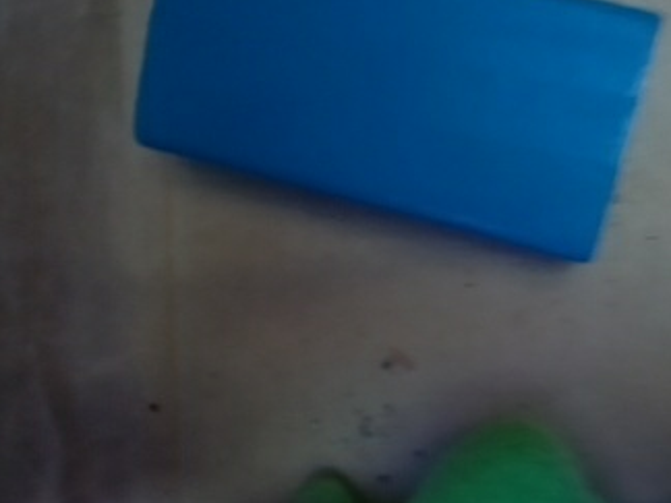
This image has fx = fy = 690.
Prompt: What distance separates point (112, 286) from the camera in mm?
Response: ~102 millimetres

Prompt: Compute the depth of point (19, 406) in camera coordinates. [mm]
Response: ~101 millimetres

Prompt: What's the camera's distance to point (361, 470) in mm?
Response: ~95 millimetres

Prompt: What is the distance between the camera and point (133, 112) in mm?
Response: ~94 millimetres

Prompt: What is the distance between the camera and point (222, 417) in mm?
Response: ~100 millimetres

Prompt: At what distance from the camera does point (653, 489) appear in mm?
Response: ~87 millimetres

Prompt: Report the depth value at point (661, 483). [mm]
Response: ~87 millimetres

